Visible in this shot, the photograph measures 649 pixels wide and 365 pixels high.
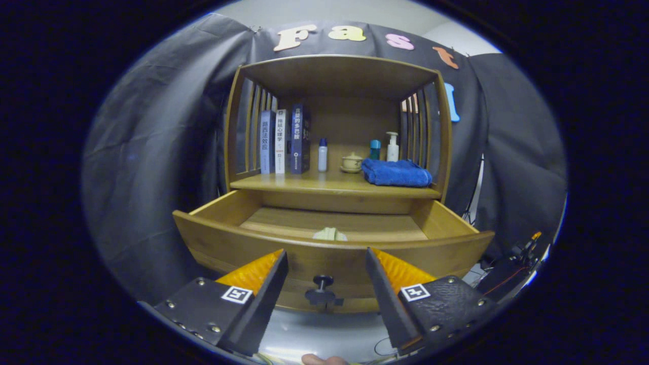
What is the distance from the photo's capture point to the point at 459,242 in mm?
157

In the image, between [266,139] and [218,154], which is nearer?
[266,139]

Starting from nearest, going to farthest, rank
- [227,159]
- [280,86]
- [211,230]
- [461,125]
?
[211,230]
[227,159]
[280,86]
[461,125]

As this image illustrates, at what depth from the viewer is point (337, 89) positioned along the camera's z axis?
0.522 metres

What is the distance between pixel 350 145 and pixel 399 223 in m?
0.397

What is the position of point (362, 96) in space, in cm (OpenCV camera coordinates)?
(14.3, -44.1, 57.7)

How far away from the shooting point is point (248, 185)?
0.370 meters

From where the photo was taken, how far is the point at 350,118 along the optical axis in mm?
624

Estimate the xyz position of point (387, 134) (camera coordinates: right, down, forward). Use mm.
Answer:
(247, -261, 627)

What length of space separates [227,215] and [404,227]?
0.459 metres

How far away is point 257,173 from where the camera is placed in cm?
51.9

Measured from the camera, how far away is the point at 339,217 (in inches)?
19.04

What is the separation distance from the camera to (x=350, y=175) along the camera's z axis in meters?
0.567

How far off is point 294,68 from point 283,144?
29.1cm

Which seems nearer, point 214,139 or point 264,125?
point 264,125

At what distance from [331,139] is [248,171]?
36.0cm

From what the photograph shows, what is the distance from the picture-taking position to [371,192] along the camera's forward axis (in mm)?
355

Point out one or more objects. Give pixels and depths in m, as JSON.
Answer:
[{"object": "wide wooden drawer", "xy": [243, 243], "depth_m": 0.175}, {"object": "small white bottle", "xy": [323, 155], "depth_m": 0.588}, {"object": "saucer", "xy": [351, 171], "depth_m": 0.584}, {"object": "white pump bottle", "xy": [392, 146], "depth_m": 0.570}, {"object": "folded blue towel", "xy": [396, 173], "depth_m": 0.391}, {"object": "dark round drawer knob", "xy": [323, 282], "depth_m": 0.167}]
